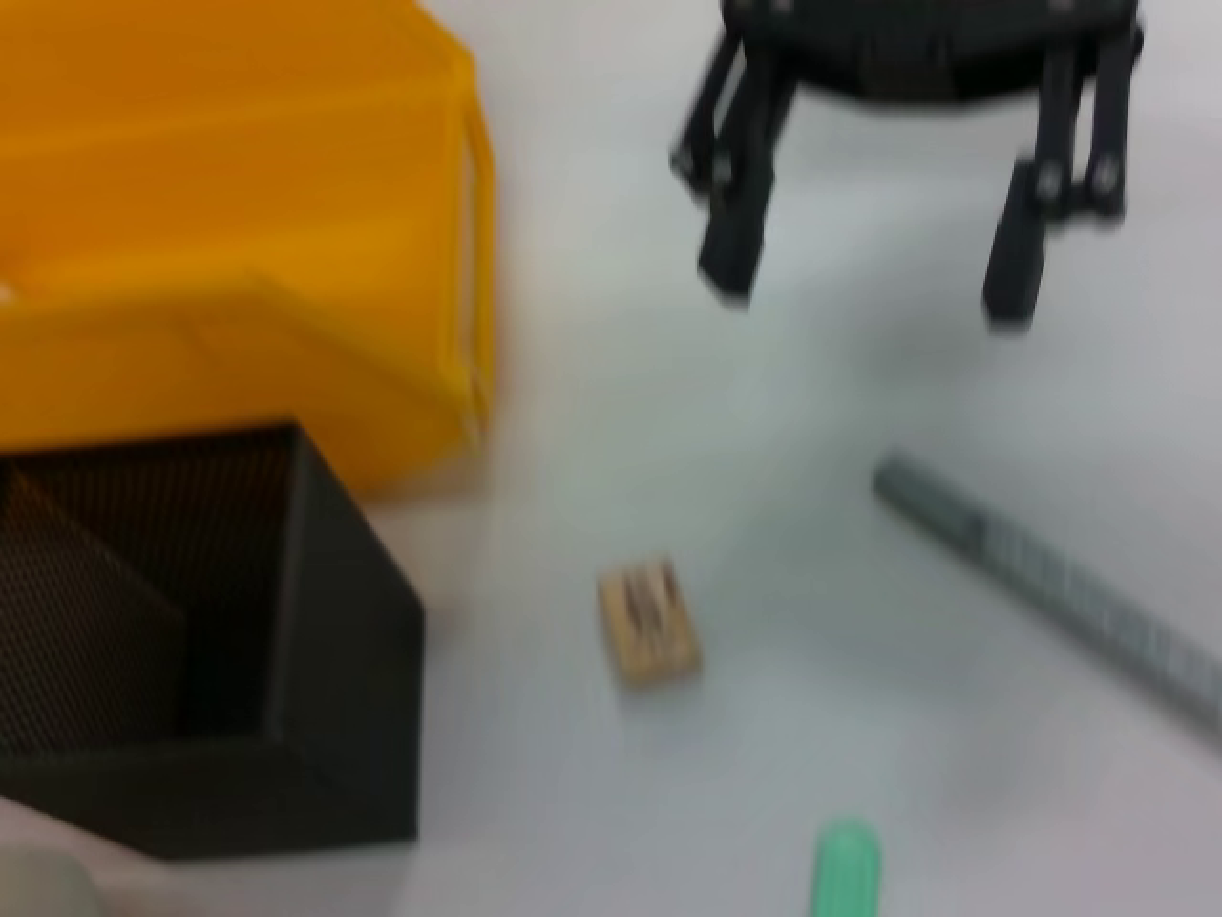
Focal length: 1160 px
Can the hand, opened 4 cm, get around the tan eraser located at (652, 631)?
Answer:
Yes.
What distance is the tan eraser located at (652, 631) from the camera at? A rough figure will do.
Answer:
31 cm.
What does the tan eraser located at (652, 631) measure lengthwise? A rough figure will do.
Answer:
3 cm.
